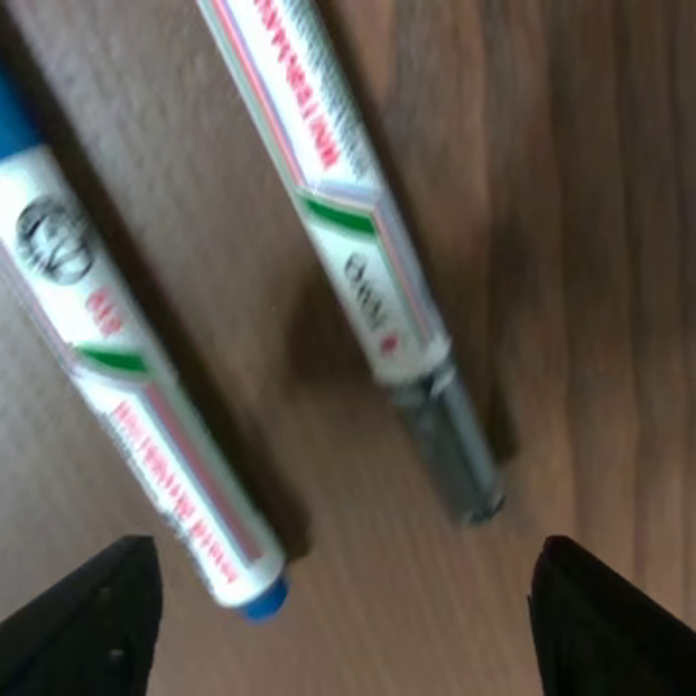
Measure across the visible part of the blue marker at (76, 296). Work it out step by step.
Actual size ≈ 1.5 cm
Opposite edges: (38, 319), (117, 273)
Size in the image = √((117 − 38)² + (319 − 273)²) = 91 px
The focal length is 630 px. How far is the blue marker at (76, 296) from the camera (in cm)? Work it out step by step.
Distance = focal length × actual size ÷ size in the image = 630 × 1.5 ÷ 91 = 10.4 cm
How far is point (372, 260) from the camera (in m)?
0.106
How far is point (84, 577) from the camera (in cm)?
7.7
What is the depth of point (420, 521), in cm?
14.7
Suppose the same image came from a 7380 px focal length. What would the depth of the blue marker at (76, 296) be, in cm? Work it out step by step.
Distance = focal length × actual size ÷ size in the image = 7380 × 1.5 ÷ 91 = 121.6 cm
